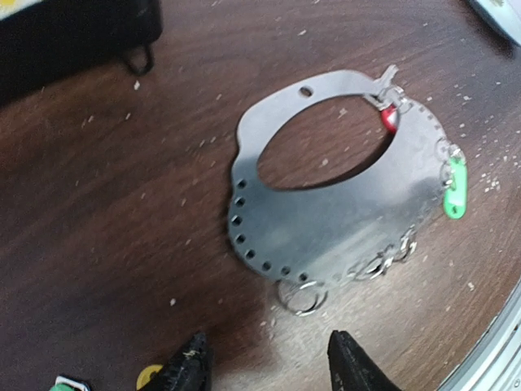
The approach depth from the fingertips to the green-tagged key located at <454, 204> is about 0.098 m.
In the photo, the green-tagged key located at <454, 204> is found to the right of the gripper.
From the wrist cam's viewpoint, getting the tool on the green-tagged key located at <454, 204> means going up.
